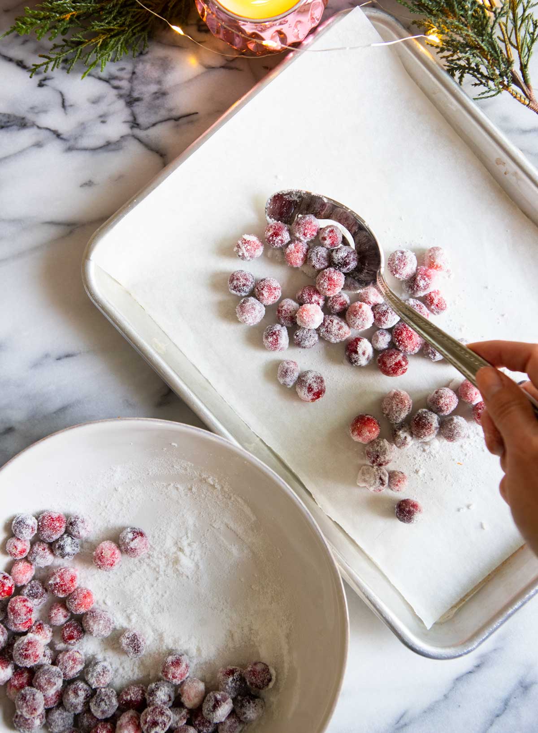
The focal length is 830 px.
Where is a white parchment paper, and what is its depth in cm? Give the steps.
Pixel: (404, 207)
Endpoints: (277, 80), (444, 612)
Span in pixels = sqrt((444 - 277)^2 + (612 - 80)^2) = 558 px
Real span ≈ 35.0 cm
Distance from the camera = focal length * real span / span in pixels = 830 * 35.0 / 558 = 52.1 cm
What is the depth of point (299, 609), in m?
0.498
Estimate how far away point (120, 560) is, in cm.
50.3
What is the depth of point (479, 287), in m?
0.524
